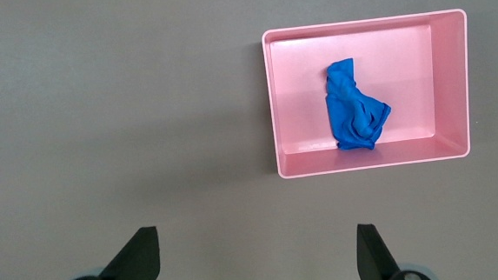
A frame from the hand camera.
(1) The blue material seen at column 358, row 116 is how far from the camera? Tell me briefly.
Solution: Somewhere near 562 mm.
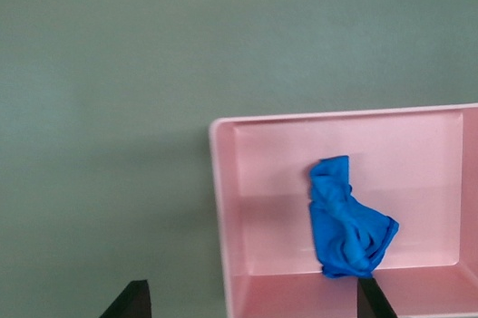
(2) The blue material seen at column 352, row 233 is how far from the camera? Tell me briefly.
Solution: Somewhere near 400 mm.
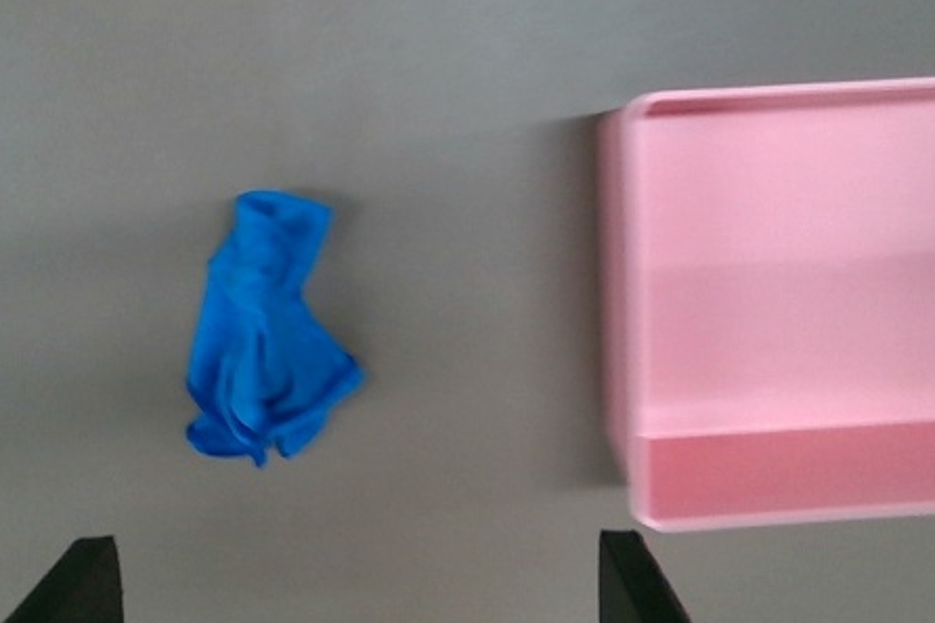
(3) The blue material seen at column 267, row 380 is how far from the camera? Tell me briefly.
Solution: Somewhere near 489 mm.
